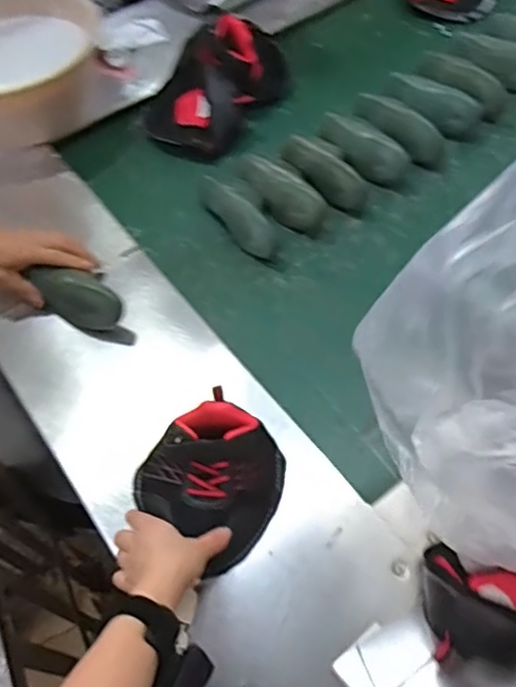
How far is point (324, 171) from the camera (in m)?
0.91
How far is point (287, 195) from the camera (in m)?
0.89
